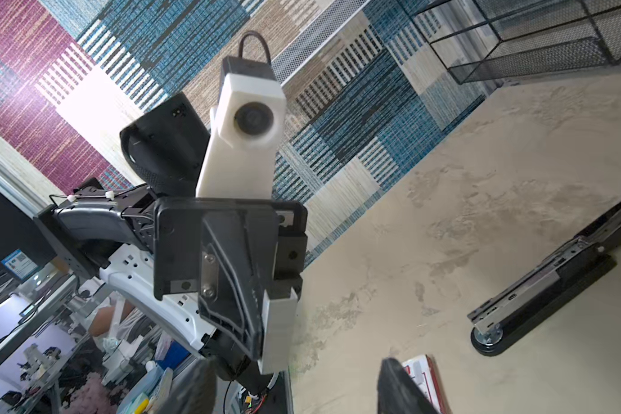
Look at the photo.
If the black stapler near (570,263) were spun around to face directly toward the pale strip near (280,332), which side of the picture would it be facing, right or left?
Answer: Left.
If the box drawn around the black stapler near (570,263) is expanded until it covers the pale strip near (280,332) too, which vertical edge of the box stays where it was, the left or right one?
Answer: Right.
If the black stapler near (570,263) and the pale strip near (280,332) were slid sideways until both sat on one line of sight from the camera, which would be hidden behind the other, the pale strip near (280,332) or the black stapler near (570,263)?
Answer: The black stapler.
